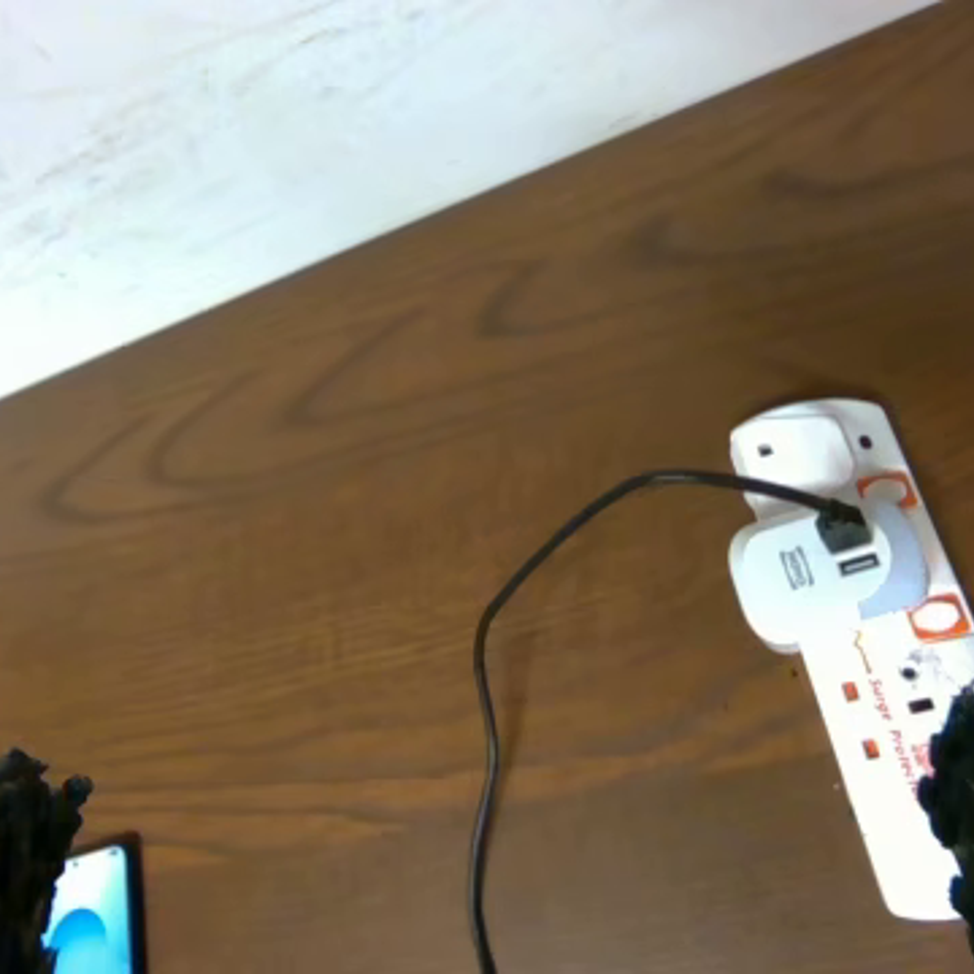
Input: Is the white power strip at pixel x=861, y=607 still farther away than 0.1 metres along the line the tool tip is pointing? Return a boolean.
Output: true
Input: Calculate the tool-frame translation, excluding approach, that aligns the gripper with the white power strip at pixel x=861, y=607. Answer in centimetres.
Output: right 14.7 centimetres, down 10.5 centimetres
